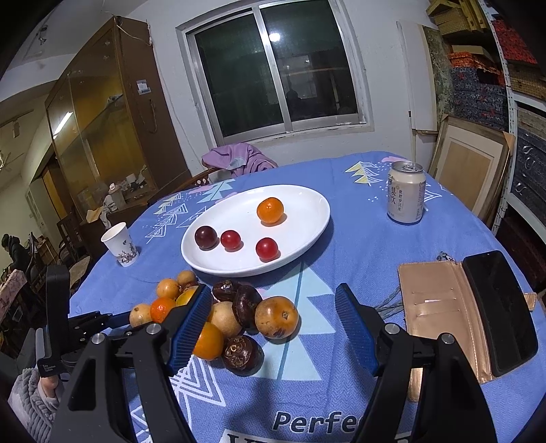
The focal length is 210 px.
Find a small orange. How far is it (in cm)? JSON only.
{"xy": [270, 211], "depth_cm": 35.2}
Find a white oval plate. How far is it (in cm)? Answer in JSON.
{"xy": [306, 207], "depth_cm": 37.7}
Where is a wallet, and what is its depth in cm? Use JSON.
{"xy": [440, 300], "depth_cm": 16.6}
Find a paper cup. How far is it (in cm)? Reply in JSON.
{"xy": [116, 239], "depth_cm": 35.2}
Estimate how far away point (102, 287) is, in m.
0.334
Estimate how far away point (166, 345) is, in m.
0.066
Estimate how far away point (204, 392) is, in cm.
15.7
